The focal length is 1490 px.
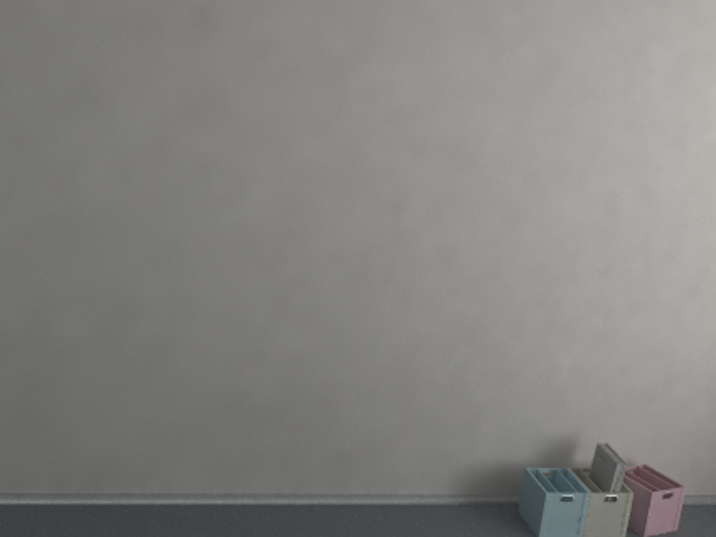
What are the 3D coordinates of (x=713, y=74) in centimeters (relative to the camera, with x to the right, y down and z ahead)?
(136, -74, 568)

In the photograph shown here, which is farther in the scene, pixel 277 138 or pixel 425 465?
pixel 425 465

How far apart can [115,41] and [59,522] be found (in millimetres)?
1695

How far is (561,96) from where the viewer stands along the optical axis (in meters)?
5.56

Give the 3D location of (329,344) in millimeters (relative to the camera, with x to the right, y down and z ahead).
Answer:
(-106, 285, 5625)

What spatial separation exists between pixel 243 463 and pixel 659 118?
6.74ft

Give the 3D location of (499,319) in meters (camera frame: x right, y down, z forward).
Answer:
(0.55, 0.19, 5.76)

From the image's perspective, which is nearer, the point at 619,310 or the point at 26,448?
the point at 26,448

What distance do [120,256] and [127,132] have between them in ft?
1.45

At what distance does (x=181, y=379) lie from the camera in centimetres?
553

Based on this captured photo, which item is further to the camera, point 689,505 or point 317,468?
point 689,505

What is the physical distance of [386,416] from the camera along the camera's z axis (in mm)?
5764

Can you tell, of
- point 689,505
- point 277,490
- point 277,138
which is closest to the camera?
point 277,138

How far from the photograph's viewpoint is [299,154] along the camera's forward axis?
540 cm

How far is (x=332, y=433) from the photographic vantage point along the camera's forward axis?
5730 mm

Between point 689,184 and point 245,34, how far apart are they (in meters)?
1.82

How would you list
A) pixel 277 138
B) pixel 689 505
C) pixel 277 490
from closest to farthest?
pixel 277 138, pixel 277 490, pixel 689 505

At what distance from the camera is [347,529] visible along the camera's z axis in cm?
557

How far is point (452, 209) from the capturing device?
5587 mm

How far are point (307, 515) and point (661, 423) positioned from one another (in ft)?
5.02

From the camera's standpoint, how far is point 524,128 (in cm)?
556

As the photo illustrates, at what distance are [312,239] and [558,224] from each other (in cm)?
96

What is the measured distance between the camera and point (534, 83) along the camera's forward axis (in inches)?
217
